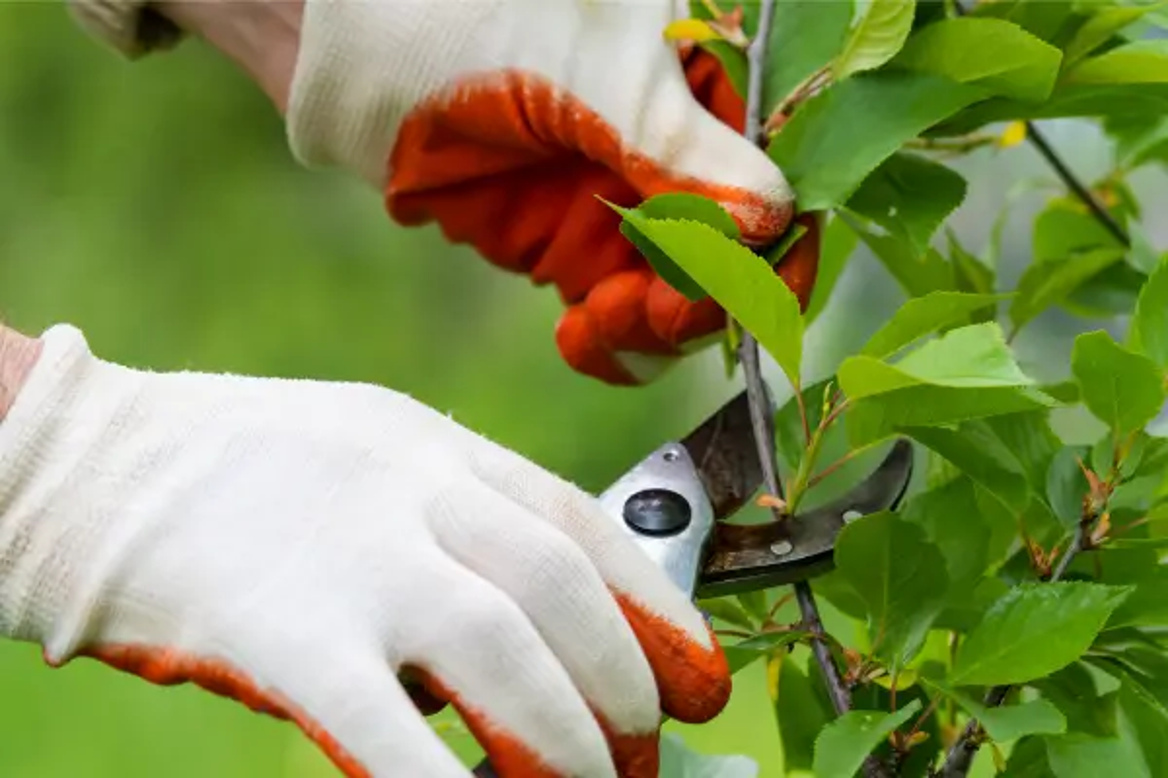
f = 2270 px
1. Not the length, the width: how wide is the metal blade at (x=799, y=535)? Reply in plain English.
The physical width of the metal blade at (x=799, y=535) comes out to 0.7 inches.
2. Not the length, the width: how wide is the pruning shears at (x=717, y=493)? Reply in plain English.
The physical width of the pruning shears at (x=717, y=493) comes out to 2.2 inches.
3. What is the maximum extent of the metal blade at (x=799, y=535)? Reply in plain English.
End to end, the metal blade at (x=799, y=535) spans about 2.7 inches.
